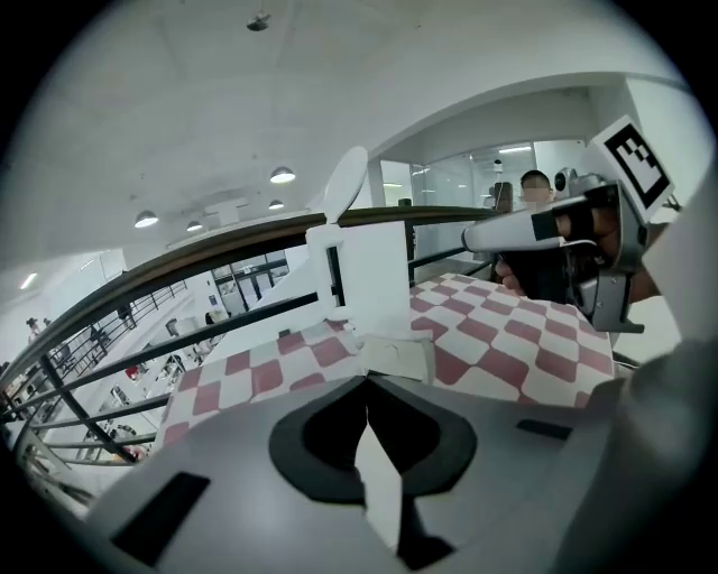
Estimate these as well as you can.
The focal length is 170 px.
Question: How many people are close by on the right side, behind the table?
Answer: One

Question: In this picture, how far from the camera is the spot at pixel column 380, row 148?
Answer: approximately 2.11 m

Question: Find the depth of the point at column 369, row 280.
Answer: approximately 0.30 m

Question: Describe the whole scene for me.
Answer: A wide, round fisheye view looks over a gripper toward a table with a checkered cloth and some white objects on it. Behind the table, a dark railing overlooks a bright indoor space with hanging lamps. A person on the right is near a hand-held device carrying a black and white marker.

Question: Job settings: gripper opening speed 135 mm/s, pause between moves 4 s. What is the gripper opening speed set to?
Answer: 135 mm/s

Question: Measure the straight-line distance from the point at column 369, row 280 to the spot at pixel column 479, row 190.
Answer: approximately 4.21 m

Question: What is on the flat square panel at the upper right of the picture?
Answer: A black and white square marker pattern

